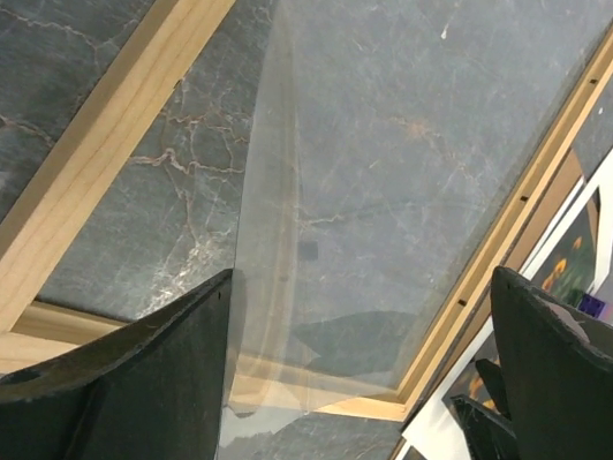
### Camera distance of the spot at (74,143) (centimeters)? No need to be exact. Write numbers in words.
Seventeen centimetres

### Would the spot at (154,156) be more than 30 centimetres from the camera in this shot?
No

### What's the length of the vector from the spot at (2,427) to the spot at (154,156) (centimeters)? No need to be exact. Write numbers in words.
Fifteen centimetres

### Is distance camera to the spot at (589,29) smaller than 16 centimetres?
No

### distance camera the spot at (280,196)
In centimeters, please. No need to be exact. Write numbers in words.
Twenty-five centimetres

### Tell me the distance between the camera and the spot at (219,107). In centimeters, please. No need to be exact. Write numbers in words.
Twenty-one centimetres

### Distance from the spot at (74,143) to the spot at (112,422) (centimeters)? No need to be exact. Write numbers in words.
Twelve centimetres

